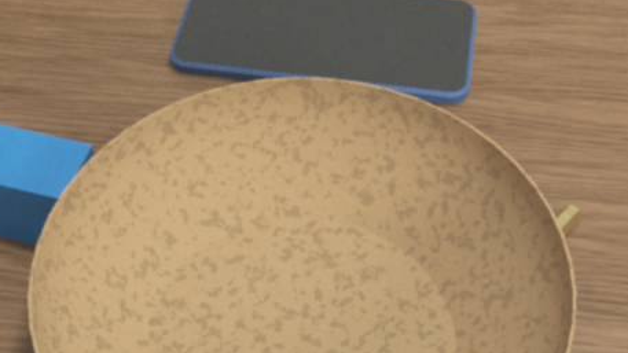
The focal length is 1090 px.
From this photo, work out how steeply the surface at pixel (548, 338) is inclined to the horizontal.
62°
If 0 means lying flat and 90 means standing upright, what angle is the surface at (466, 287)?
39°
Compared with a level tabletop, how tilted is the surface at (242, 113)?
66°
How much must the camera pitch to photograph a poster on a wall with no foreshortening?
49°
